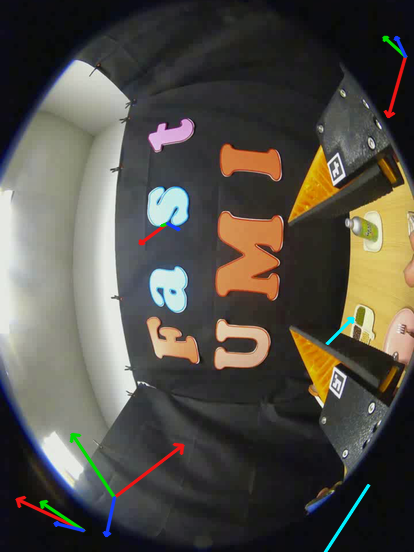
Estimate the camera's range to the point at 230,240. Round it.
0.79 metres

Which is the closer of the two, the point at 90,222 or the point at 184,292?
the point at 184,292

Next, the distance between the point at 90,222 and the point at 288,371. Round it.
1.88 metres

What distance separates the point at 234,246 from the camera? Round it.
0.79 metres

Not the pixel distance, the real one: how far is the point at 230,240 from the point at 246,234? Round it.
0.08 metres

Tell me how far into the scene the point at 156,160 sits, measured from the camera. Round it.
0.81 metres

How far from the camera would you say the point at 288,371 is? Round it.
0.84 metres

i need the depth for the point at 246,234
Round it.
0.76 metres

